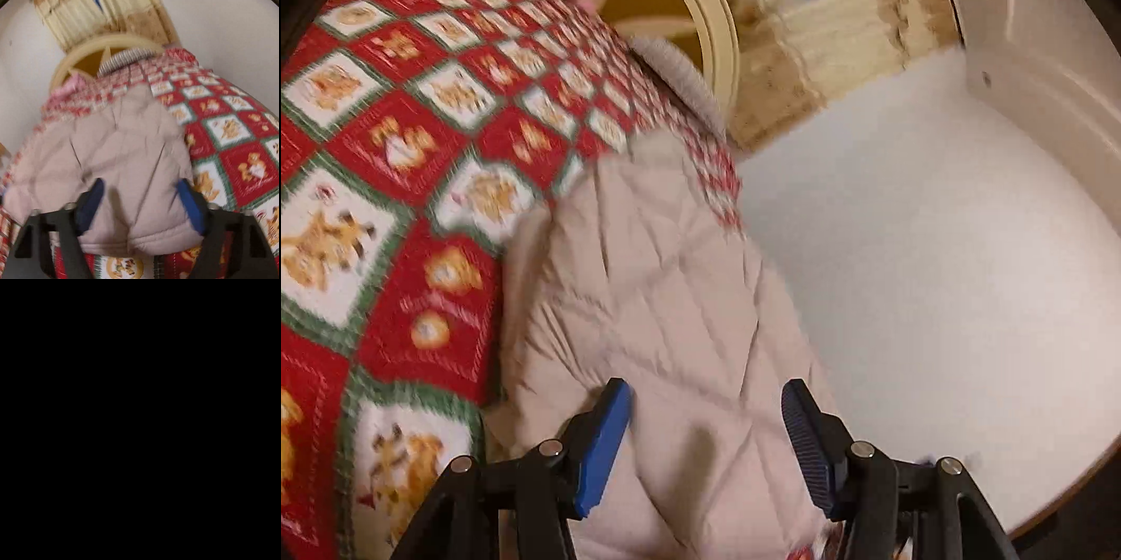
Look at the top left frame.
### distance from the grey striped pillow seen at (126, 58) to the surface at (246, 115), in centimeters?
129.8

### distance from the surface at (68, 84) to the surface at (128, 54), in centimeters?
79.2

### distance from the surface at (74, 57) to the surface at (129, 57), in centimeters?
80.9

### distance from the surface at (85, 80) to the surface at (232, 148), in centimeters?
174.3

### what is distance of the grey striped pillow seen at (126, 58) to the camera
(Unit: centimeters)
117.2

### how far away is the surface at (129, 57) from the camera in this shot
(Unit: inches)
45.9

